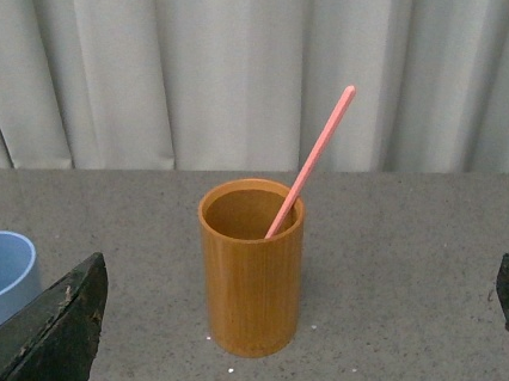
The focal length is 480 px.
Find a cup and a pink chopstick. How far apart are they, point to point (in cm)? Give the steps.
Cup: pixel (251, 269), depth ≈ 34.8 cm
Pink chopstick: pixel (339, 110), depth ≈ 35.8 cm
Gap across the image ≈ 13.5 cm
Depth gap = 35.8 − 34.8 = 1.0 cm
Total distance = √(gap across the image² + depth gap²) = √(13.5² + 1.0²) = 13.5 cm
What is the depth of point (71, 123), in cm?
64.1
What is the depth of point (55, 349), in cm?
7.8
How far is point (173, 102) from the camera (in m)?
0.63
